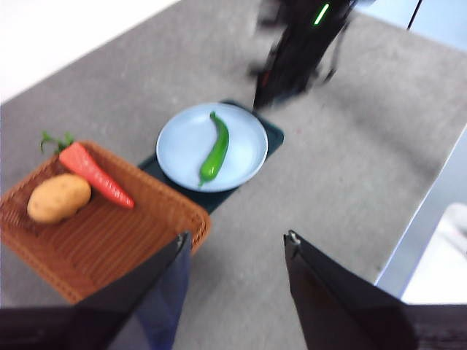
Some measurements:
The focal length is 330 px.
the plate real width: 20.3 centimeters
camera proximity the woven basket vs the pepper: the woven basket
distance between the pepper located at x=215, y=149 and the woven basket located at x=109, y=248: 23.5 centimeters
